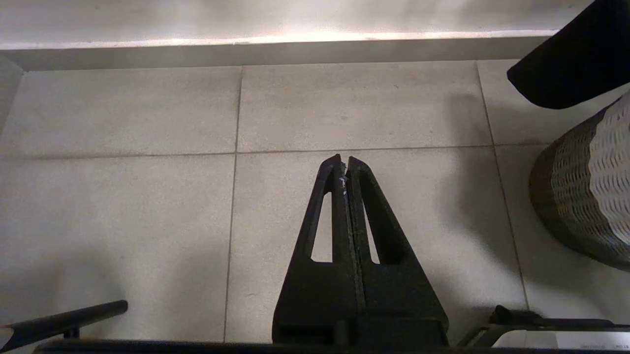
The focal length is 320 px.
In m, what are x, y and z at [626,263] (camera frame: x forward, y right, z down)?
(0.502, 0.496, 0.132)

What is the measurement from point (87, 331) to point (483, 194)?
0.879 m

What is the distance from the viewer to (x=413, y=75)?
803mm

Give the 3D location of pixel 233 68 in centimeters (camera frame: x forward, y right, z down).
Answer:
(82.5, -20.5, -28.8)

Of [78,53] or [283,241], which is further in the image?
[78,53]

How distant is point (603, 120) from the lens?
487mm

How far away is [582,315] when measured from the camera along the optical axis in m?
0.630

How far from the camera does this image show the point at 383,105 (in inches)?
30.79

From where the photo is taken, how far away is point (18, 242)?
2.332 ft

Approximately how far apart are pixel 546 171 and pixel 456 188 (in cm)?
17.0

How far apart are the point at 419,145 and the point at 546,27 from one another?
15.44 inches

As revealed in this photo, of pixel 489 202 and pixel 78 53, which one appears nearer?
pixel 489 202

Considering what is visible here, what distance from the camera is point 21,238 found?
71.3 centimetres

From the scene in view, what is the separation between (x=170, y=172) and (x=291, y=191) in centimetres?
28.4

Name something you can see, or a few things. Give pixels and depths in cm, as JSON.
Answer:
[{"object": "woven laundry basket", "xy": [590, 196], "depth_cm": 48.7}]

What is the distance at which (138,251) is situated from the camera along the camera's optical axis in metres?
0.696

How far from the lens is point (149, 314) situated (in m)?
0.657
